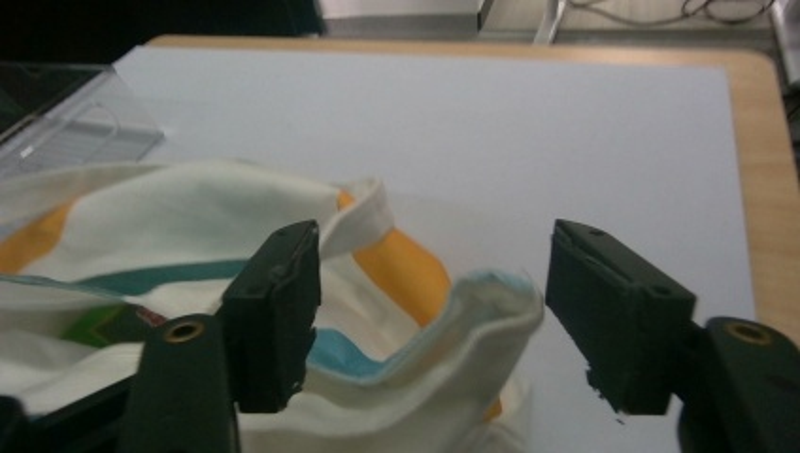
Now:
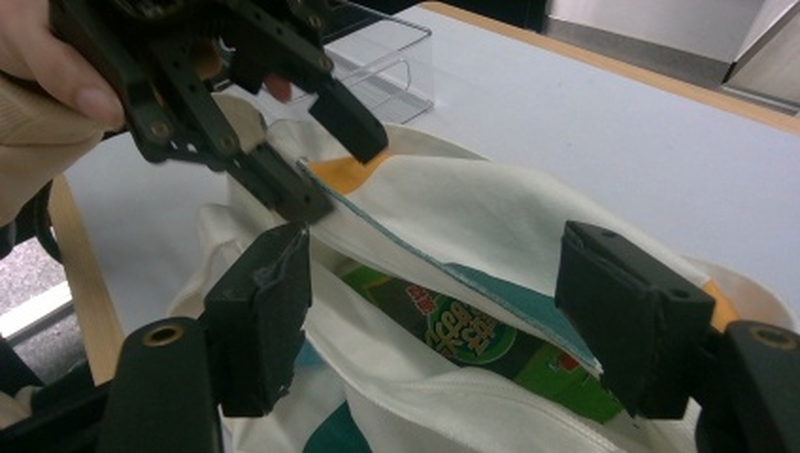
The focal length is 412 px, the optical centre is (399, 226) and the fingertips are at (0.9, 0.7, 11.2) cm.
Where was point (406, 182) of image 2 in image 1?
[100, 216]
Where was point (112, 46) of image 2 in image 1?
out of view
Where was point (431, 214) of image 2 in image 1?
[135, 235]
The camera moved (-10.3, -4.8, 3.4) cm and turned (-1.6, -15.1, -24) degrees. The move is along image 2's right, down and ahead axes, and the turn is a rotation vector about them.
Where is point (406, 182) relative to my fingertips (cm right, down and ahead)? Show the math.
Match in image 1: (100, 216)
Lens distortion: small
Without the rotation = (100, 216) rotated by (1.6, 15.1, 24) degrees = (265, 122)
Shift in x = 265 - 406 = -141 px
Pixels from centre = 265 - 399 = -134 px
Depth = (focal length * move right - pixels from centre * move ahead) / shift = (412 * (-10.3) - (-134) * 3.4) / (-141) = (-4243.6 - (-455.6)) / (-141) = -3788 / (-141) = 26.9 cm
Right of the camera = (x - centre x) * depth / focal length = (406 - 399) * 26.9 / 412 = 0.5 cm
Down from the camera = (y - centre y) * depth / focal length = (182 - 226) * 26.9 / 412 = -2.9 cm
Offset = (right, down, depth) - fingertips = (0.5, -2.9, 26.9) - (0.9, 0.7, 11.2) = (-0.4, -3.6, 15.7) cm
Between the fingers? no
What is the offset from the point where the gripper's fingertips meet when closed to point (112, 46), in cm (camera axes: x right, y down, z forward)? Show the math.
Match in image 1: out of view, so can't triangulate
Estimated depth: about 13.9 cm
Right of the camera = (x - centre x) * depth / focal length = (112 - 399) * 13.9 / 412 = -9.7 cm
Down from the camera = (y - centre y) * depth / focal length = (46 - 226) * 13.9 / 412 = -6.1 cm
Offset = (right, down, depth) - fingertips = (-9.7, -6.1, 13.9) - (0.9, 0.7, 11.2) = (-10.6, -6.8, 2.7) cm
Between the fingers? no
